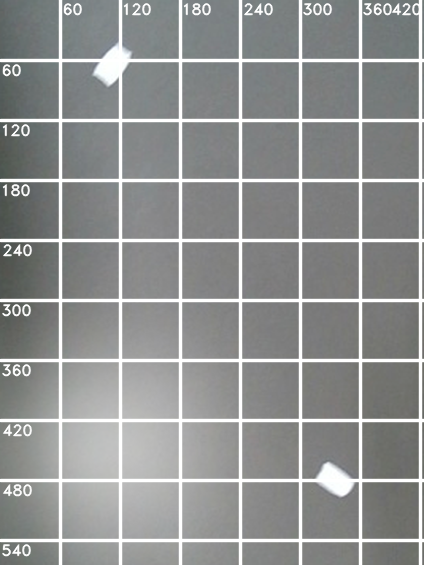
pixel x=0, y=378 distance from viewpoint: 0.491 meters
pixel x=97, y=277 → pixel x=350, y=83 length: 0.256 meters
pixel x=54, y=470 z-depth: 0.485 meters
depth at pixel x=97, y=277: 0.495 meters
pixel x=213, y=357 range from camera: 0.490 meters
